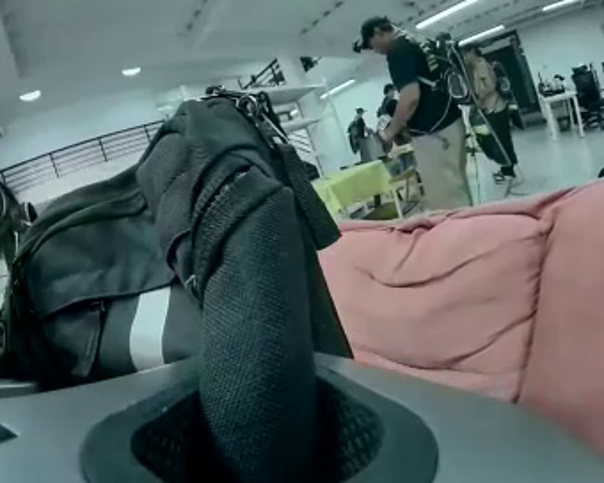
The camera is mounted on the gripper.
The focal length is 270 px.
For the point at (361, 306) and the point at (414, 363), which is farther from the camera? Farther: the point at (361, 306)
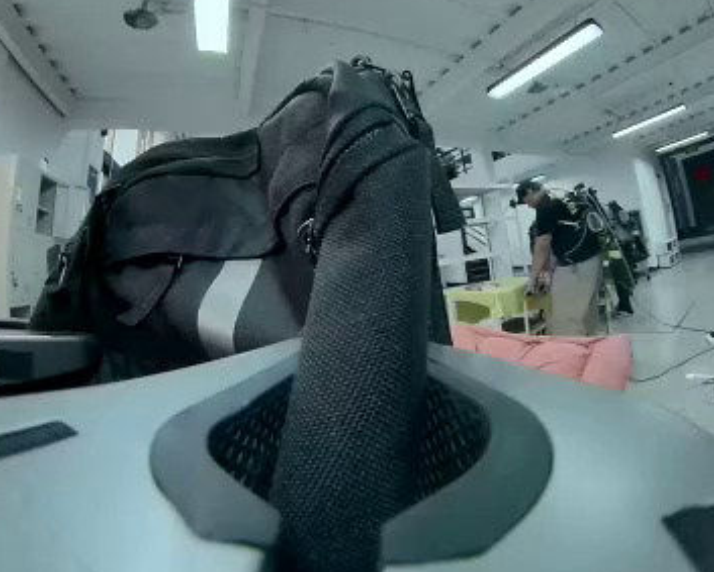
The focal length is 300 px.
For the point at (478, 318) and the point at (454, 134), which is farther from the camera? Farther: the point at (454, 134)
